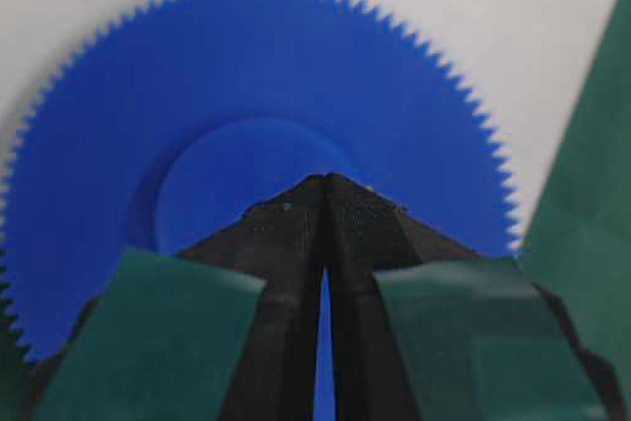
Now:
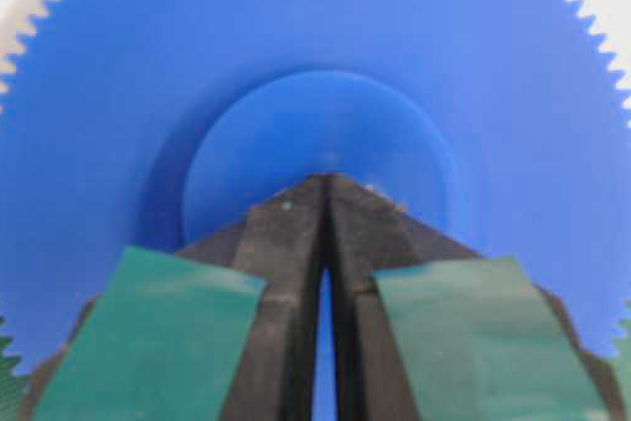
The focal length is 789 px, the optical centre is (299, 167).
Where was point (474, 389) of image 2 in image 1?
on the gripper
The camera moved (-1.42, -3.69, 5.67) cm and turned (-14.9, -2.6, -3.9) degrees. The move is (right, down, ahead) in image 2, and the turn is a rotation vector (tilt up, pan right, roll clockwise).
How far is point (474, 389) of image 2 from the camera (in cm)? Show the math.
In image 1: it moves with the camera, so can't triangulate
Estimated depth ≈ 6.8 cm
